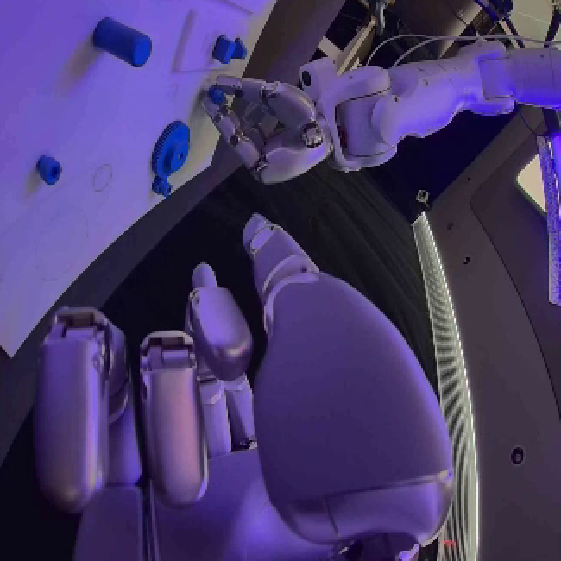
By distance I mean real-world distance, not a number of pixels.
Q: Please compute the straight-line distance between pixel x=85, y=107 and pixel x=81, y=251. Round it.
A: 13 cm
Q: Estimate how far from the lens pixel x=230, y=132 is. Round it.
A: 26 cm.
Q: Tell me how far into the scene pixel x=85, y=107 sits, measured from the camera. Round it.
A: Estimated at 12 cm.
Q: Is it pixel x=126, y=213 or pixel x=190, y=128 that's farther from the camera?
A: My answer is pixel x=190, y=128.
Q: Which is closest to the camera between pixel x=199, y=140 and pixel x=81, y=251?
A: Pixel x=81, y=251 is closest.
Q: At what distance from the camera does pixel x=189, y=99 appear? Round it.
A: Depth: 24 cm.
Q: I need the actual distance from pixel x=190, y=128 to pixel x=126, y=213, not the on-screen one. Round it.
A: ~12 cm
